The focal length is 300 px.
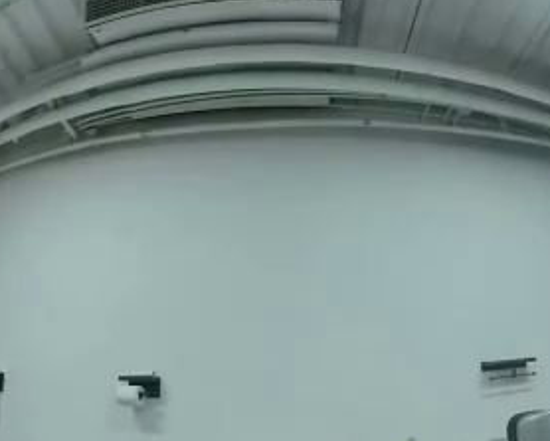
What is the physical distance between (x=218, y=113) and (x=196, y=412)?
1.661 meters

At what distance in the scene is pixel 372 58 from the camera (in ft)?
4.708

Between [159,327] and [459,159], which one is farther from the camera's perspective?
[459,159]

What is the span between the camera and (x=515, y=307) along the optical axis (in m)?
1.174

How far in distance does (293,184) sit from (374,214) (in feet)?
1.531

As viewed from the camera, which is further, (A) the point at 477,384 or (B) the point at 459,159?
(B) the point at 459,159

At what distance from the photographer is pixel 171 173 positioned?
1.867 meters

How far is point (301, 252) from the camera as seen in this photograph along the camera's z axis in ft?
4.919

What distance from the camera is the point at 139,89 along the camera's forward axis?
5.674 ft

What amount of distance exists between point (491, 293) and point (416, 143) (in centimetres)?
103.6

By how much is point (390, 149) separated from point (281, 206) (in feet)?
2.439

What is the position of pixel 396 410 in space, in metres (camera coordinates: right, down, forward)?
(0.494, 0.826, 1.056)

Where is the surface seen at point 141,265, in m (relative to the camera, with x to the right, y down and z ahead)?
(-0.696, 0.206, 1.604)

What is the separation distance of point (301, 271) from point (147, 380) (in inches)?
34.20

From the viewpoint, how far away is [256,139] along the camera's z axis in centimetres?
190.0

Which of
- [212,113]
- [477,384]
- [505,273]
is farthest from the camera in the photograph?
[212,113]

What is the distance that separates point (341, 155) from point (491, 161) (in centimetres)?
98.7

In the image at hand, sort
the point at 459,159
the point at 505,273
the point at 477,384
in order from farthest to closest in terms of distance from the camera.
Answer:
the point at 459,159, the point at 505,273, the point at 477,384

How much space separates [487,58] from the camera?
5.152 feet

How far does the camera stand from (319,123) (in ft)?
5.862

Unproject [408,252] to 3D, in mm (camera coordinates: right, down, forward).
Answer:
(663, 140, 1417)

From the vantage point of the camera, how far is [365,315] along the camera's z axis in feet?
4.251

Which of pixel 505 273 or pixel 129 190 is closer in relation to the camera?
pixel 505 273
